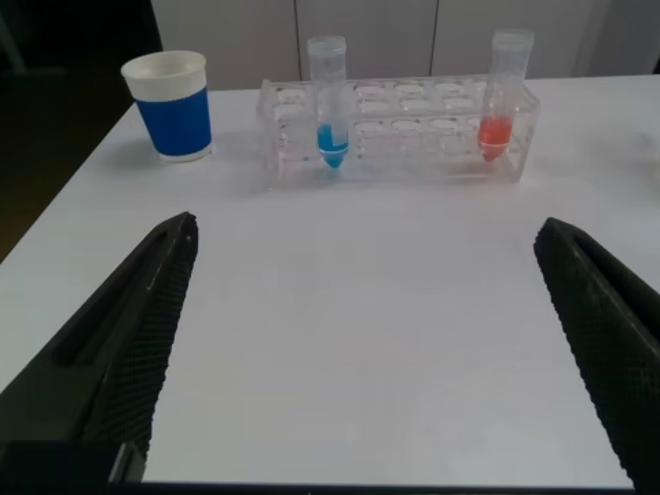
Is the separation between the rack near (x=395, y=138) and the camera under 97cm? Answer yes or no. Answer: Yes
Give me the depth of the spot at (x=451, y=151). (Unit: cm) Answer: ~40.6cm
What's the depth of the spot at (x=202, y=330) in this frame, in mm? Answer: ~297mm
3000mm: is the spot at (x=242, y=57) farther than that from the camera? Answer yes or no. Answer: No
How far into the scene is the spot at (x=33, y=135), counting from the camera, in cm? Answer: ~220.1cm
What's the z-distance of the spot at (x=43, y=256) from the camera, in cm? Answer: ~35.9cm
